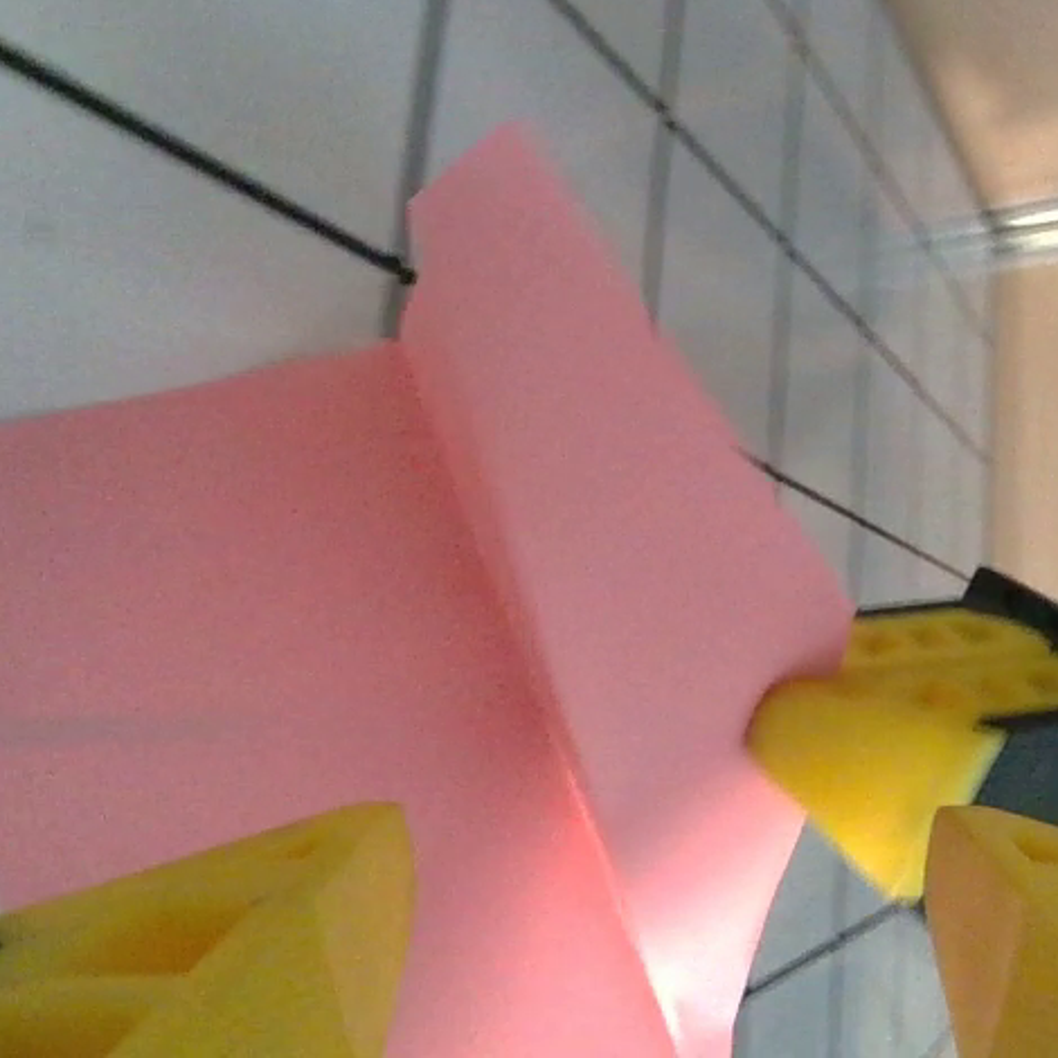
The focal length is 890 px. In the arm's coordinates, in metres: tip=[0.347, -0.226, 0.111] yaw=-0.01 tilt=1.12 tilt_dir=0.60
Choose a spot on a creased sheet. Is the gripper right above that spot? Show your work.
Creased sheet: pixel (275, 608)
Spot straight below the gripper: (130, 754)
Offset right in the image ≈ 0.026 m
Offset up in the image ≈ 0.023 m
Image right, in the arm's axes = (cos(yaw), sin(yaw)) = (cos(-0.01), sin(-0.01)) = (1.000, -0.010)
Image up, in the arm's axes = (-sin(yaw), cos(yaw)) = (0.010, 1.000)
Move = offset right * image right + offset up * image up = 0.026 * (1.000, -0.010) + 0.023 * (0.010, 1.000) = (0.026, 0.023) m
Goal = tip + move = (0.347, -0.226) + (0.026, 0.023) = (0.373, -0.203) m
Length of the move = sqrt(0.026^2 + 0.023^2) = 0.035 m
Lined up (within 0.02 m)? 0.035 >= 0.02, so no
